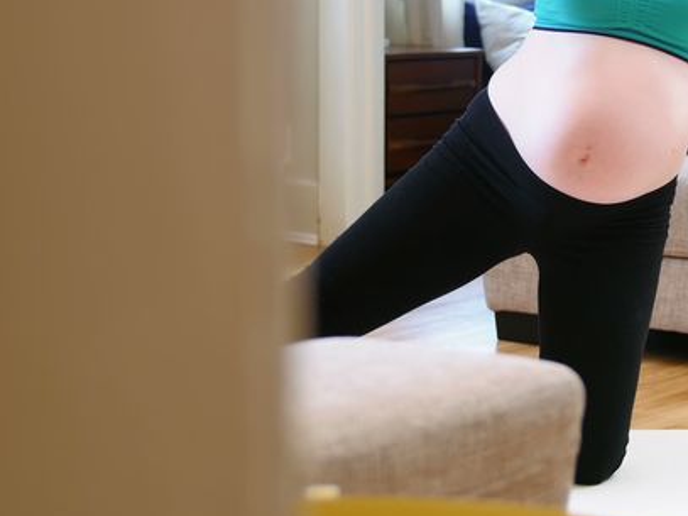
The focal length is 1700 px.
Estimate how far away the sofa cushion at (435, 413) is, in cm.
106.2
